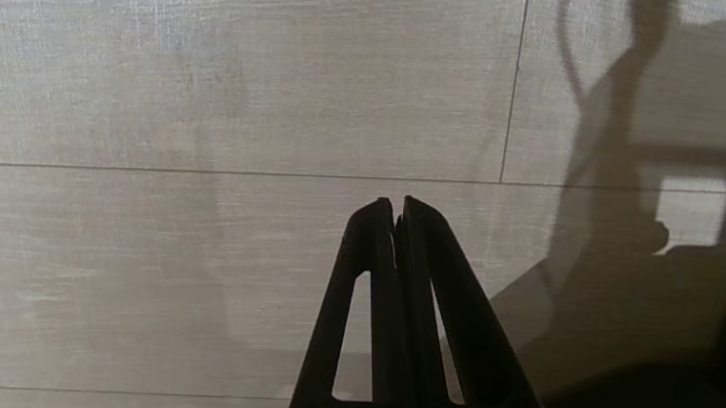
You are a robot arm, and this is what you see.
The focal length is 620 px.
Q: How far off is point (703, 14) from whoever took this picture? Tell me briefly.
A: Looks like 41.1 centimeters.
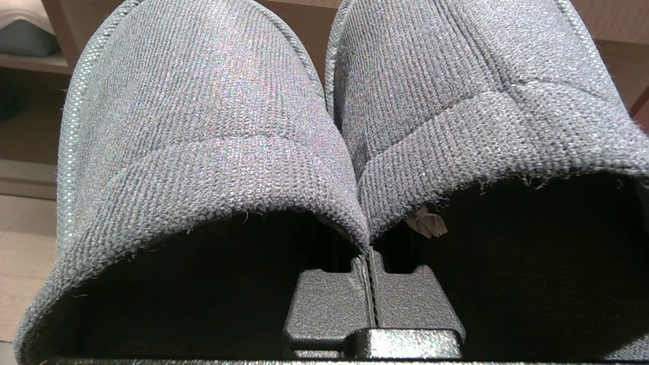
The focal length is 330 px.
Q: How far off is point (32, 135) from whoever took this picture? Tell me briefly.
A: Looks like 107.6 centimeters.
